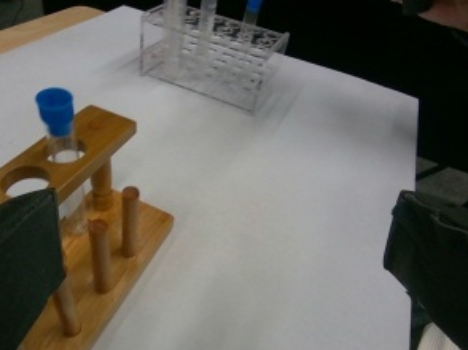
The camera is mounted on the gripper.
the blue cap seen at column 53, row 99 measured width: 1.4 centimeters
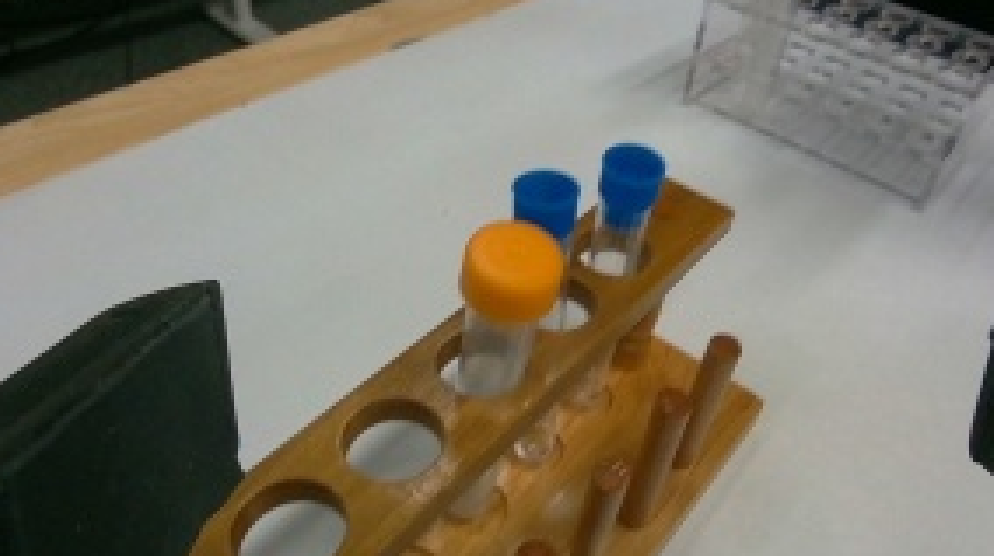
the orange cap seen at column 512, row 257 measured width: 2.0 centimeters
